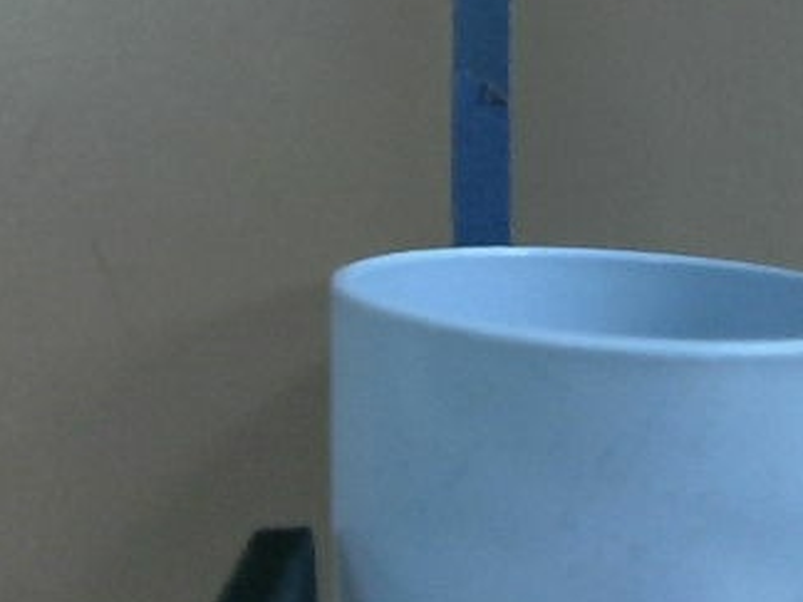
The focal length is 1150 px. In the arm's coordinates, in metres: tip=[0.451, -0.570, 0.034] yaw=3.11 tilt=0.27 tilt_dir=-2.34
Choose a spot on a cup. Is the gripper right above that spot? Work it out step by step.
Cup: pixel (615, 459)
Spot straight below the gripper: (638, 556)
Gap right in the image ≈ -0.009 m
Gap up in the image ≈ 0.018 m
Image right, in the arm's axes = (cos(yaw), sin(yaw)) = (cos(3.11), sin(3.11)) = (-1.000, 0.032)
Image up, in the arm's axes = (-sin(yaw), cos(yaw)) = (-0.032, -1.000)
Move = gap right × image right + gap up × image up = -0.009 × (-1.000, 0.032) + 0.018 × (-0.032, -1.000) = (0.008, -0.018) m
Goal = tip + move = (0.451, -0.570) + (0.008, -0.018) = (0.459, -0.588) m
Distance to move = √(0.008² + (-0.018)²) = 0.01970 m
Lined up (within 0.02 m)? 0.01970 < 0.02, so yes
